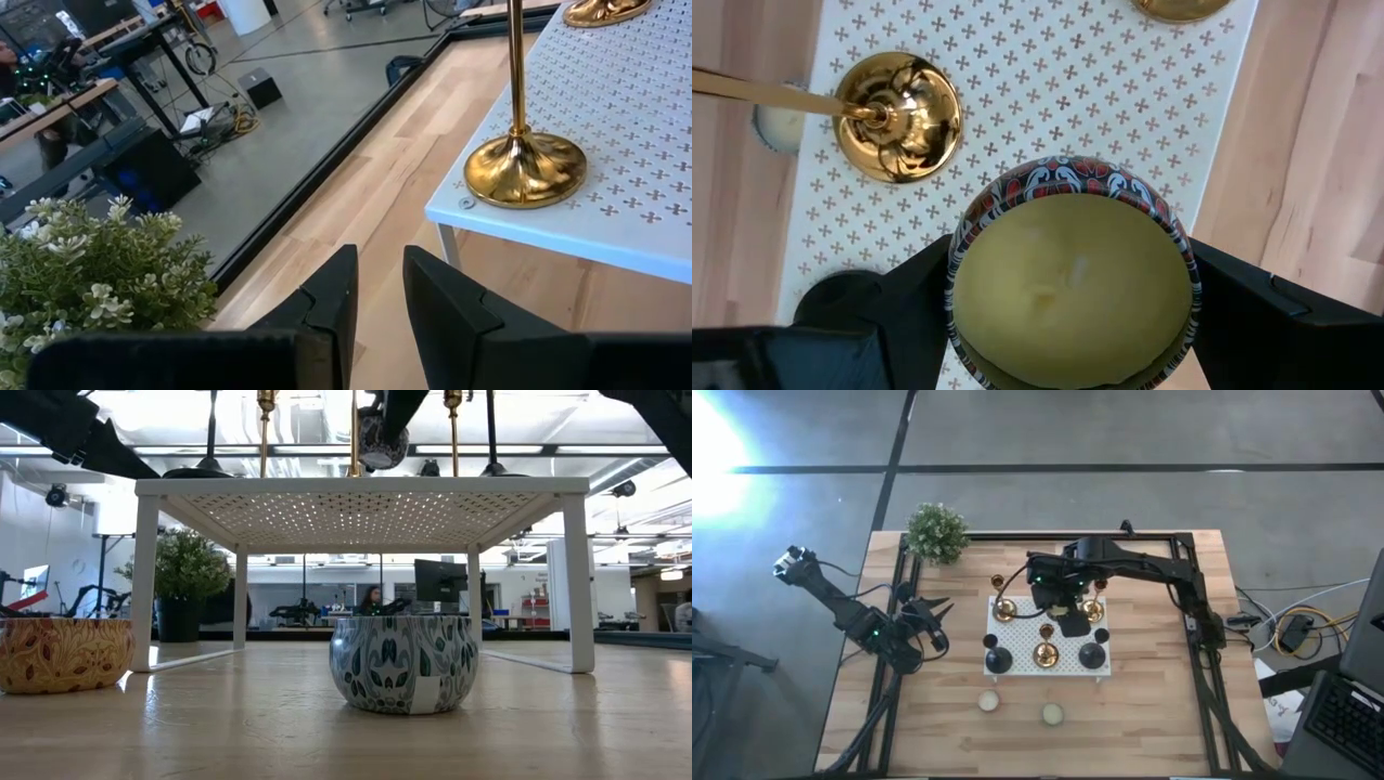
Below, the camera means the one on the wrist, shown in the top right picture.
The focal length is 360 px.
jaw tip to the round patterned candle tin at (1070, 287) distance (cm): 2
